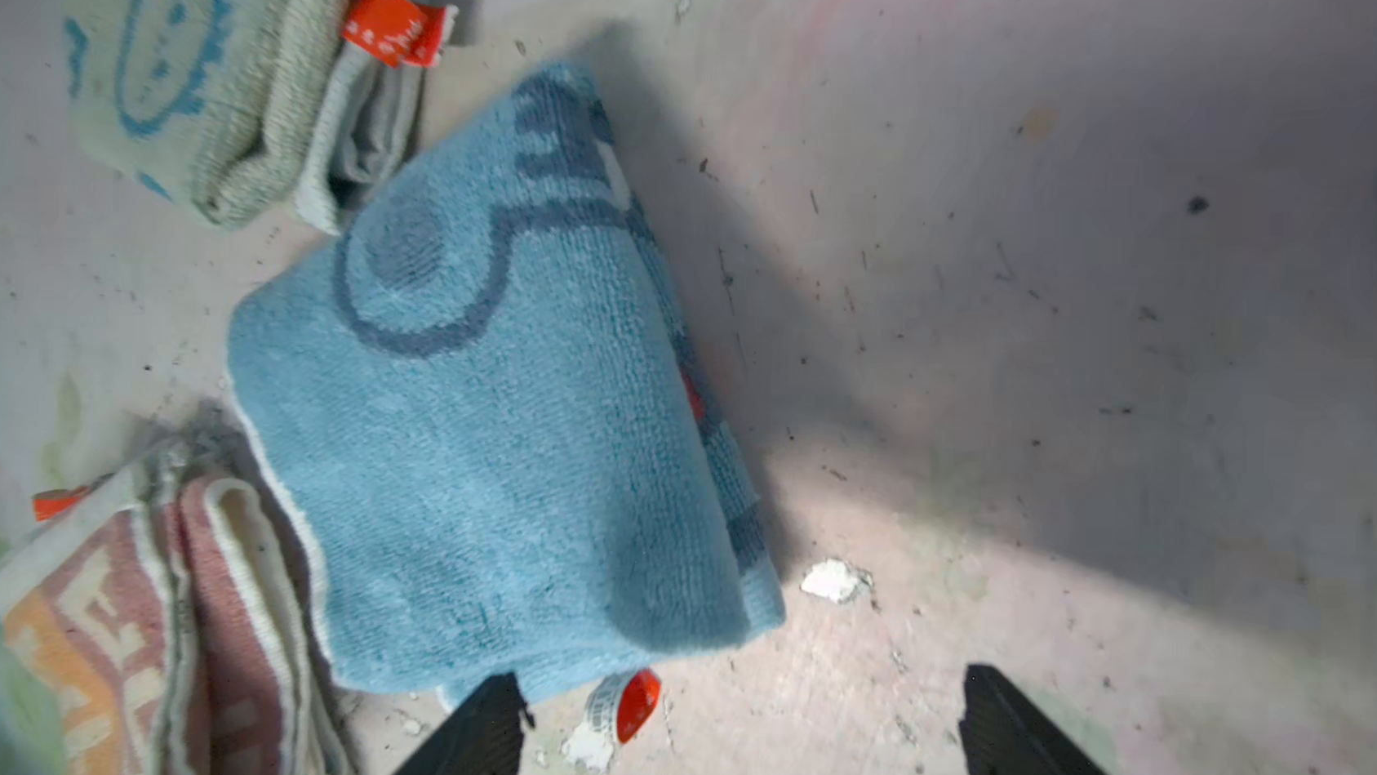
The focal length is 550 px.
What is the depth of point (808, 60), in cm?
12.5
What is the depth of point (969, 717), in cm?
9.1
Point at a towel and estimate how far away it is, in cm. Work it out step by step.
Location: (494, 445)
Edges: (392, 180), (580, 682)
Span in the image = sqrt((580 - 392)^2 + (682 - 180)^2) = 536 px
True span ≈ 12.5 cm
Depth = focal length * true span / span in the image = 550 * 12.5 / 536 = 12.8 cm
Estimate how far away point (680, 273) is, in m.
0.14
